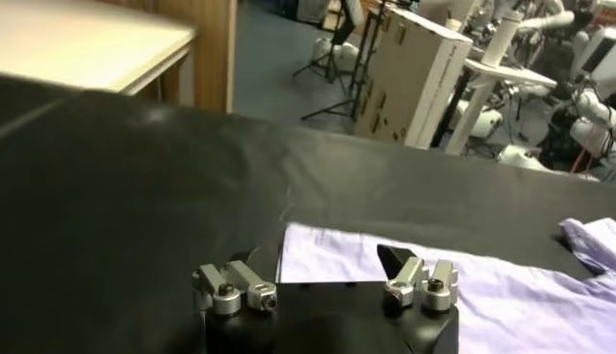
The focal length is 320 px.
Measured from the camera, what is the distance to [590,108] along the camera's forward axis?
1406 millimetres

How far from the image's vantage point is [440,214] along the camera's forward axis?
38.2 centimetres

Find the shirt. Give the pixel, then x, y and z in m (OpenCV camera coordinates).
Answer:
(337, 265), at (0.025, 0.078, 0.285)

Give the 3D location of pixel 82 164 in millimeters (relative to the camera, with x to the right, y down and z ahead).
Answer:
(-233, -15, 322)

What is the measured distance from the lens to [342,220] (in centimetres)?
33.6

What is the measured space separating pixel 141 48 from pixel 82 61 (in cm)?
13.5

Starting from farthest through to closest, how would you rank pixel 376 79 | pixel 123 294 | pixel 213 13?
pixel 376 79 > pixel 213 13 > pixel 123 294

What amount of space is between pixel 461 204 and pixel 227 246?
0.302 m

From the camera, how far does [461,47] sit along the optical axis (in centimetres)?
109.8

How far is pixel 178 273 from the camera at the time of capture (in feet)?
0.810

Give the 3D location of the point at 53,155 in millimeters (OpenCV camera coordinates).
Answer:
(-264, -24, 323)

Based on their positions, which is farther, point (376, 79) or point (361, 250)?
point (376, 79)

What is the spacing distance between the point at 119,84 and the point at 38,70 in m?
0.107

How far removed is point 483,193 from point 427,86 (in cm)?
84.0

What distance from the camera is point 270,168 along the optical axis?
0.384 metres

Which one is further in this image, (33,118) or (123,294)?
(33,118)

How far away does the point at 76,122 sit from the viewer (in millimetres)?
377

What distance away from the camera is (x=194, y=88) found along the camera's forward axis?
101.2cm
